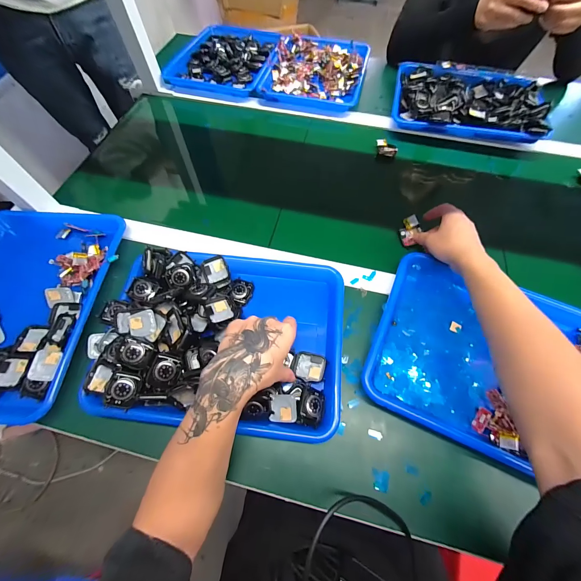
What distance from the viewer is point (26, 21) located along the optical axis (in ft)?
2.177

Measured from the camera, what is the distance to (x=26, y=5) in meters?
0.639

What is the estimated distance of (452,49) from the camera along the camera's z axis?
75.6 cm

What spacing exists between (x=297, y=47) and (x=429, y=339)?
2.772ft

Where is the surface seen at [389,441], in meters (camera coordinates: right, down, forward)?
(0.127, 0.194, 0.355)

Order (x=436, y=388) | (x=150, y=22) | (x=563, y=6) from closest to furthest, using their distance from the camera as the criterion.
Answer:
(x=436, y=388), (x=563, y=6), (x=150, y=22)

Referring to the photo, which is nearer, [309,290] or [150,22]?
[309,290]

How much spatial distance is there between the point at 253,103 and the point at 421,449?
2.576 feet

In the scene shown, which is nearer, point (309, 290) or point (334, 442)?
point (334, 442)

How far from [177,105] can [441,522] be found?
3.213 feet

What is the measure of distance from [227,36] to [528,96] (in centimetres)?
77.5

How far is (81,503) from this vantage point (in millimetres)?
934

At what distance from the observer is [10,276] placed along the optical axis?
0.477 m

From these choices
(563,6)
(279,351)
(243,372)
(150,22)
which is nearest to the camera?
(243,372)

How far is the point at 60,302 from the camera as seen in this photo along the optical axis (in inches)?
16.42

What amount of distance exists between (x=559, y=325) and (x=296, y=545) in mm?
500

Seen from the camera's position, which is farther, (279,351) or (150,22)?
(150,22)

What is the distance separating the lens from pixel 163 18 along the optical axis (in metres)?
1.431

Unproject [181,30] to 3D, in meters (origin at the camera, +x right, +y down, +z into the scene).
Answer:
(-0.602, -1.441, 1.533)

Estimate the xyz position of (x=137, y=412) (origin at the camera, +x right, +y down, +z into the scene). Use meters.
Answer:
(-0.191, 0.153, 0.345)

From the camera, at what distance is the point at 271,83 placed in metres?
0.698

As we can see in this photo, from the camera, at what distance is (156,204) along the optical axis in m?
1.009

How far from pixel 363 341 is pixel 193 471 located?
0.878ft
